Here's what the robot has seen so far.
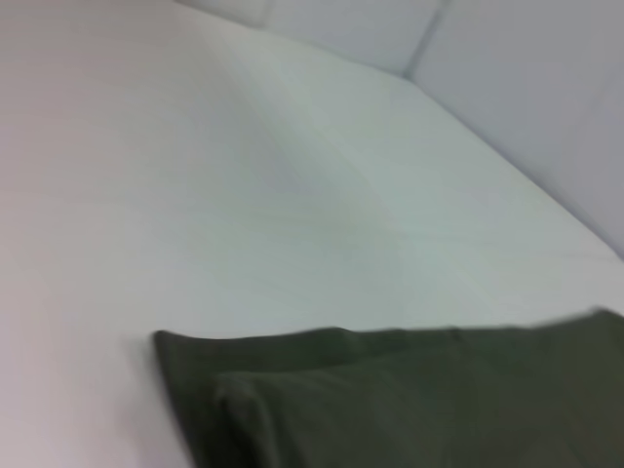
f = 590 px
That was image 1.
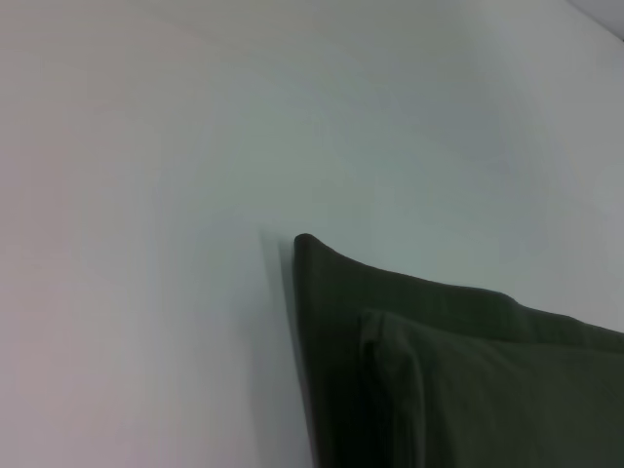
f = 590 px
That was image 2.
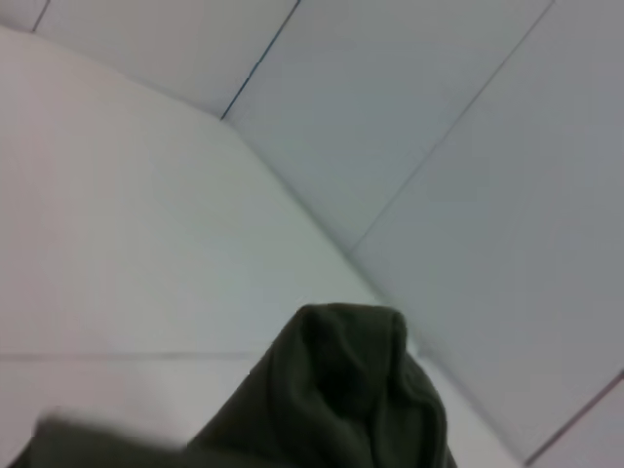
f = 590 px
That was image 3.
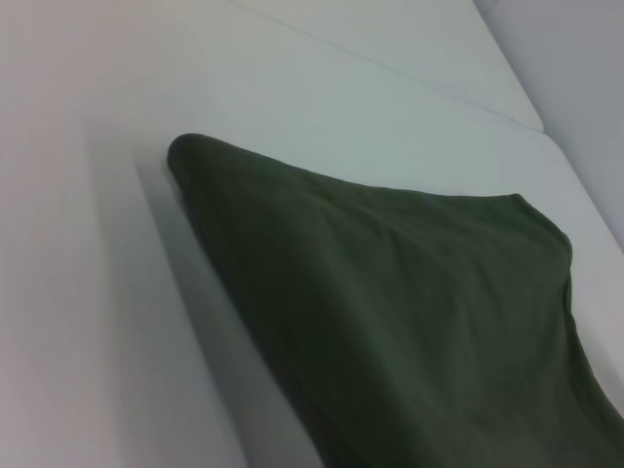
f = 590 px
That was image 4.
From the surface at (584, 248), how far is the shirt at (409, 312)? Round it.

36cm

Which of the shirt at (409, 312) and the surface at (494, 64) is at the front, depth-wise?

the shirt at (409, 312)

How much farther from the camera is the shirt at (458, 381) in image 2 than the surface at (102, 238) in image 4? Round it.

6cm

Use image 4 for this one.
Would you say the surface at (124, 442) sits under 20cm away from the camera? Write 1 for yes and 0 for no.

1

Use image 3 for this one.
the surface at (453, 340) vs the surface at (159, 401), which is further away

the surface at (453, 340)

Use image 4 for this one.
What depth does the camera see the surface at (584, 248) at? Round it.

58cm

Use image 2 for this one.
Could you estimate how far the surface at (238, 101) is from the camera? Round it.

31cm

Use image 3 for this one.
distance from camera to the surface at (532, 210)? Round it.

76cm

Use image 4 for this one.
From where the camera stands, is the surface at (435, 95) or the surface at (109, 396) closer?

the surface at (109, 396)

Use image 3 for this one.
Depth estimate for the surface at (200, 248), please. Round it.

63cm

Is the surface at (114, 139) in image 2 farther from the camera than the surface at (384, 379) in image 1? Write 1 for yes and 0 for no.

0

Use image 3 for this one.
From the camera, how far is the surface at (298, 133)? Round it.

101cm

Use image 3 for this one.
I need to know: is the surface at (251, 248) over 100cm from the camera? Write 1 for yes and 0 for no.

0

